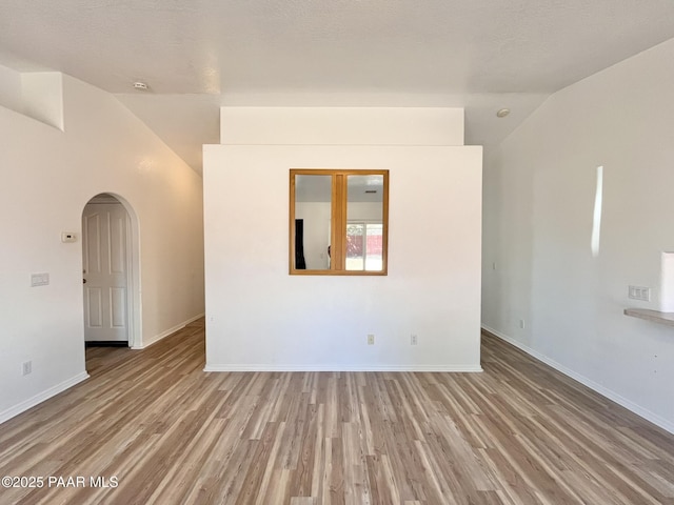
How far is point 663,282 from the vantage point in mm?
2307

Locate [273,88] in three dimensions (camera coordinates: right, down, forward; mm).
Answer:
(-649, -1668, 2982)

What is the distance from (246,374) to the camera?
321 centimetres

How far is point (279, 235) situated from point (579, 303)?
10.6ft

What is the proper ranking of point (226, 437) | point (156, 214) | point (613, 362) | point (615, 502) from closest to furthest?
point (615, 502) → point (226, 437) → point (613, 362) → point (156, 214)

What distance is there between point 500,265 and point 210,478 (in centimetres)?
424

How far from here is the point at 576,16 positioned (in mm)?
2018

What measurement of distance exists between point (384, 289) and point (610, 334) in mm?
2097

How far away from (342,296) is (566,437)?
2.17 m

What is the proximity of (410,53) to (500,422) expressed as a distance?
3079mm

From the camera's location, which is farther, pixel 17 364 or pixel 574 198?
pixel 574 198

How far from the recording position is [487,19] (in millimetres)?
2049

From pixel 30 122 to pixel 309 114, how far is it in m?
2.51

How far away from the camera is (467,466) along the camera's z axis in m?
1.86

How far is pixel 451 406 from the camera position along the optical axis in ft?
8.39

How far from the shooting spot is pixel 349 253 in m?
3.31

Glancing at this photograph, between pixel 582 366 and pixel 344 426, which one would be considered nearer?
pixel 344 426

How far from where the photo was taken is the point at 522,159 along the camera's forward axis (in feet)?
12.6

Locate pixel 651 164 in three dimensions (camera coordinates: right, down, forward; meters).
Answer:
(2.55, -0.71, 2.38)

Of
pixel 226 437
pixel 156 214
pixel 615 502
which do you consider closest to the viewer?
pixel 615 502

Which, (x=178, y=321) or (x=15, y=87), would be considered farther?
(x=178, y=321)

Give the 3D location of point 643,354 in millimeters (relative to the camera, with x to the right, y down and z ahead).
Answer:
(2544, 842, 2426)

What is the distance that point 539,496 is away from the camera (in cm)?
164
